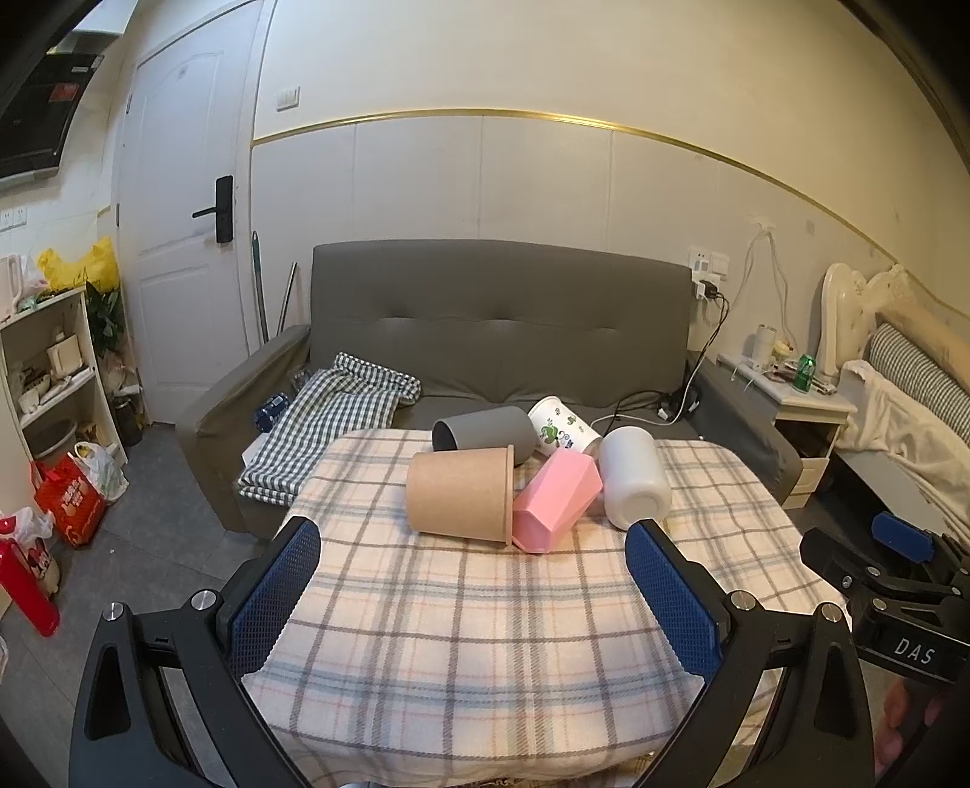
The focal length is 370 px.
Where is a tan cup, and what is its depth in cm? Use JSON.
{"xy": [461, 500], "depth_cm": 29.4}
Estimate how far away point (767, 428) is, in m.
0.69
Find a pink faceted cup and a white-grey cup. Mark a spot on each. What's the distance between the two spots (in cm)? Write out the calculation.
Pink faceted cup: at (555, 504), depth ≈ 30.8 cm
White-grey cup: at (634, 479), depth ≈ 32.1 cm
Offset in the image plane ≈ 8.1 cm
Depth offset = 32.1 − 30.8 = 1.3 cm
Total distance = √(offset in the image plane² + depth offset²) = √(8.1² + 1.3²) = 8.2 cm
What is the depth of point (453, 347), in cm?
103.8
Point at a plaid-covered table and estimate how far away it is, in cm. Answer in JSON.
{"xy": [473, 637], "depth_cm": 24.0}
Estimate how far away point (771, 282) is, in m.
0.99
